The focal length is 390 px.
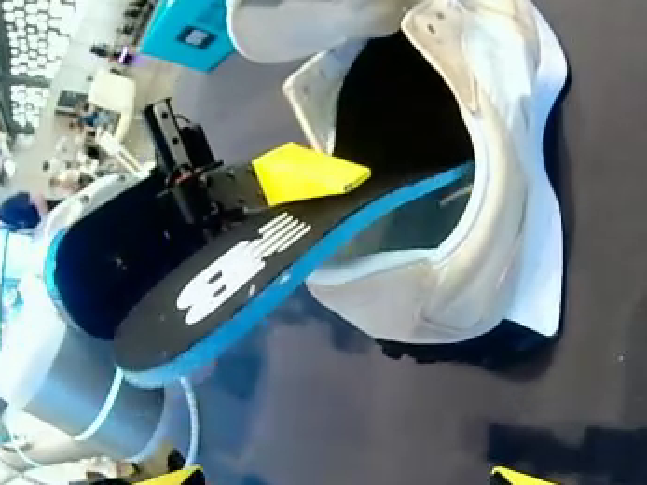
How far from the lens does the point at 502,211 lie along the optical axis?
0.448ft

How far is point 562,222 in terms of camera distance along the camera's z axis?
181mm

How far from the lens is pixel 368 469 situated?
24.3cm

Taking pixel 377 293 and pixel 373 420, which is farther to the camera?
pixel 373 420

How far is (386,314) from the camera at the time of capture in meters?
0.141

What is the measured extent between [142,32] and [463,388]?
8.568m

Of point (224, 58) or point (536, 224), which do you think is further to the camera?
point (224, 58)

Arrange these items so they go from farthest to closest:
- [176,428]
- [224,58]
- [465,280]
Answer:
1. [224,58]
2. [176,428]
3. [465,280]

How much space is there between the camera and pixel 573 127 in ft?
0.605

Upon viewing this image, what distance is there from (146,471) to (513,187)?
412.8 centimetres

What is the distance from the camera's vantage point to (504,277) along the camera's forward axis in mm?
151

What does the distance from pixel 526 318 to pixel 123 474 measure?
4438 mm

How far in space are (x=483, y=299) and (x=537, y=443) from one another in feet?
0.312

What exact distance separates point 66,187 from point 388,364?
7.079 metres

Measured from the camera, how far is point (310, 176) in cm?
14.3

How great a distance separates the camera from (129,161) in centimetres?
229.2

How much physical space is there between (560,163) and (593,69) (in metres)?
0.068

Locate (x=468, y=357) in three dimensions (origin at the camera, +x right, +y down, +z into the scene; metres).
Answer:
(0.084, 0.064, 0.207)

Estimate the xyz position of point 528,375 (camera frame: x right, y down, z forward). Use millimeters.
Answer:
(109, 66, 178)

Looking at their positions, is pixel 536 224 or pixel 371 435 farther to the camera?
pixel 371 435

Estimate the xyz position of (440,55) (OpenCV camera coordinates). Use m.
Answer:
(0.042, -0.074, 0.134)

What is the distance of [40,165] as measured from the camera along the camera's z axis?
19.113 feet

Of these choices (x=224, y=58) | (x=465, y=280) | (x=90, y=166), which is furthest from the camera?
(x=90, y=166)
